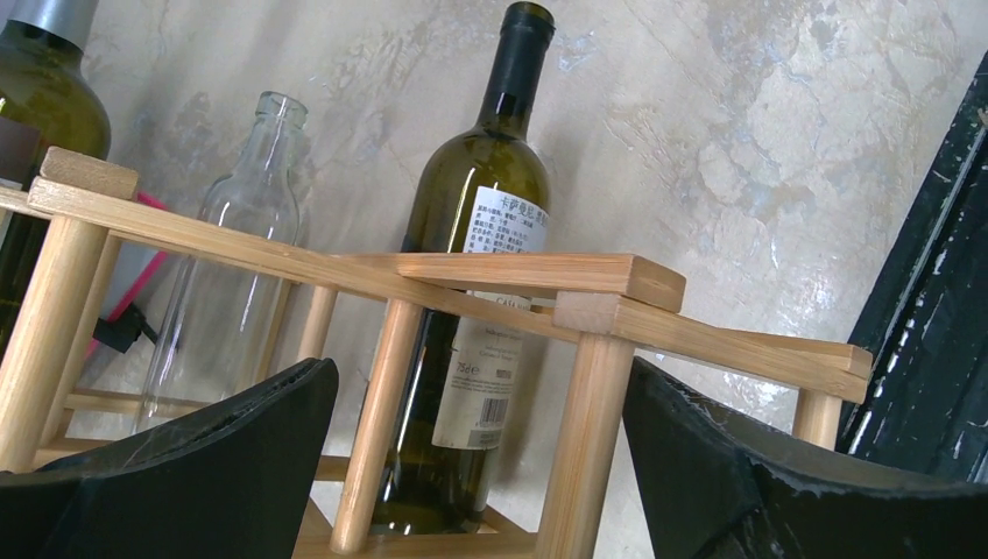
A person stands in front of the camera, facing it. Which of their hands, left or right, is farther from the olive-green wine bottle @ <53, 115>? Left
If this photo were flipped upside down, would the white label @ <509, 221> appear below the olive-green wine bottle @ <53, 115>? No
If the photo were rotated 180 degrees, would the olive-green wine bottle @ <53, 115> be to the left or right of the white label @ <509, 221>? Right
